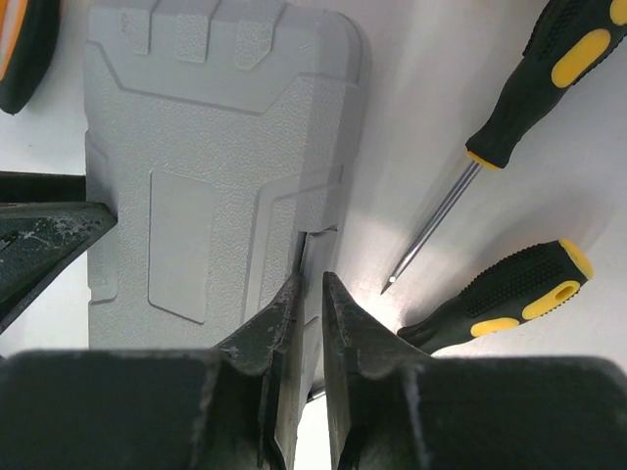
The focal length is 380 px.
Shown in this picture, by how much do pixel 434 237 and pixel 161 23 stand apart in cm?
14.0

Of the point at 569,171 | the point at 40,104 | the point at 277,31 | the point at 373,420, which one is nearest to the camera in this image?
the point at 373,420

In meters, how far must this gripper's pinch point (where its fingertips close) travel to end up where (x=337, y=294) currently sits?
0.035

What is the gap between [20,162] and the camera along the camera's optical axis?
251 mm

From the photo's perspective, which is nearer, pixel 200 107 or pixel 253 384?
pixel 253 384

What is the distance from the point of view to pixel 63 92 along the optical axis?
0.225 meters

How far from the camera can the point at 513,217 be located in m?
0.160

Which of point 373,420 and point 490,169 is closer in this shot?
point 373,420

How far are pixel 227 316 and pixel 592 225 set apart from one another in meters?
0.154

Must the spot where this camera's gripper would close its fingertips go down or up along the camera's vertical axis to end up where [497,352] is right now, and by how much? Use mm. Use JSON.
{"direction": "down", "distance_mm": 38}

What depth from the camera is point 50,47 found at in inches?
8.51

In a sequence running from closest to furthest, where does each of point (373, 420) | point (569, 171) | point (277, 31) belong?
point (373, 420)
point (277, 31)
point (569, 171)

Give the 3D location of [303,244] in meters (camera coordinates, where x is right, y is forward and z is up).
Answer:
(-0.005, 0.150, -0.004)

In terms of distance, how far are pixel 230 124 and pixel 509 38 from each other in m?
0.112

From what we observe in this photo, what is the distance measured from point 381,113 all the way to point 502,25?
0.055 m

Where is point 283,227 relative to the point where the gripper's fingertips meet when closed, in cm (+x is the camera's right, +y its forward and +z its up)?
(-1.1, -0.4, 2.0)

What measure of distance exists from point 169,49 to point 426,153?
0.110m

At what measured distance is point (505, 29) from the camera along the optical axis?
5.72 inches

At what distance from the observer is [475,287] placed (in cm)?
15.9

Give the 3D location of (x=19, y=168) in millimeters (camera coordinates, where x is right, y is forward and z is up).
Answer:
(-199, 253, 44)

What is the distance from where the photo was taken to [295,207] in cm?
14.2

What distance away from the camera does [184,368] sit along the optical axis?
3.3 cm

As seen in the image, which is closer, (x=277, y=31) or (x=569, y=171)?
(x=277, y=31)

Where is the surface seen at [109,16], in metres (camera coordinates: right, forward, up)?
(-0.081, 0.149, 0.086)

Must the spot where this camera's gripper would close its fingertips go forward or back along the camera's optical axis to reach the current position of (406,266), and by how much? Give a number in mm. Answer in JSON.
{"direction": "forward", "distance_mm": 28}

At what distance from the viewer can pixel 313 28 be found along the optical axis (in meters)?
0.125

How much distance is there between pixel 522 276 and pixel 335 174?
3.22 inches
